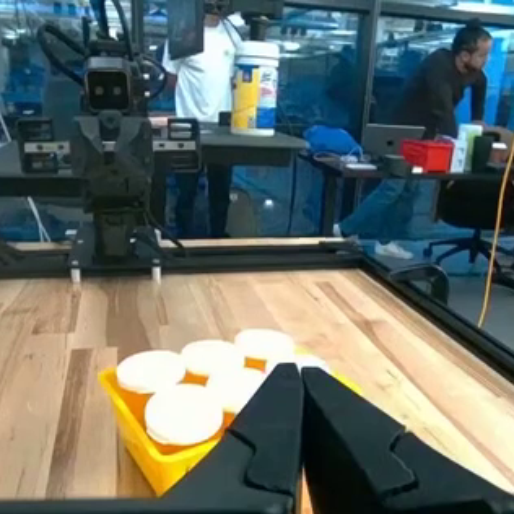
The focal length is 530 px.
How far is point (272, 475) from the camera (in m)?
0.06
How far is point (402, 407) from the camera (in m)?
0.45
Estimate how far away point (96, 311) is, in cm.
61.2
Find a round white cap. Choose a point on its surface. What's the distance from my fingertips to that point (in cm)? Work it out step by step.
Where the fingertips would meet: pixel (308, 385), depth ~ 10.9 cm
Round white cap: pixel (212, 357), depth ~ 37.0 cm
Ahead = object depth - fingertip depth = 37.0 - 10.9 = 26.1 cm
Right of the fingertips ~ -4.2 cm
Down from the fingertips ~ 2.5 cm
Distance = sqrt(ahead**2 + right**2 + down**2) = sqrt(26.1**2 + (-4.2)**2 + 2.5**2) = 26.6 cm
